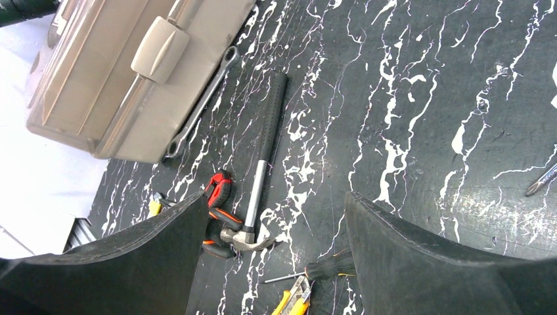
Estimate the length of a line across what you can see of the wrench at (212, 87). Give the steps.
Physical size ≈ 23.2 cm
Edges: (170, 157), (236, 48)
Size in the image = sqrt((236 - 170)^2 + (157 - 48)^2) = 127 px
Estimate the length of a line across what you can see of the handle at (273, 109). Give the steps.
Physical size ≈ 12.6 cm
Edges: (266, 160), (279, 72)
Size in the image = sqrt((279 - 266)^2 + (160 - 72)^2) = 89 px
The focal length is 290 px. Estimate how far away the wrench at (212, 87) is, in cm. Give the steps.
Distance from the camera = focal length * physical size / size in the image = 290 * 23.2 / 127 = 53.0 cm
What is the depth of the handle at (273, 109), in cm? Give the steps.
Distance from the camera = focal length * physical size / size in the image = 290 * 12.6 / 89 = 41.1 cm
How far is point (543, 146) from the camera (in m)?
0.215
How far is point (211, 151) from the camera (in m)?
0.470
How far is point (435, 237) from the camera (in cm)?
8.8
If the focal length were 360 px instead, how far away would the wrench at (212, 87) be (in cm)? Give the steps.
Distance from the camera = focal length * physical size / size in the image = 360 * 23.2 / 127 = 65.8 cm
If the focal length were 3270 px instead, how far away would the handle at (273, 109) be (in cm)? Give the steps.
Distance from the camera = focal length * physical size / size in the image = 3270 * 12.6 / 89 = 462.9 cm
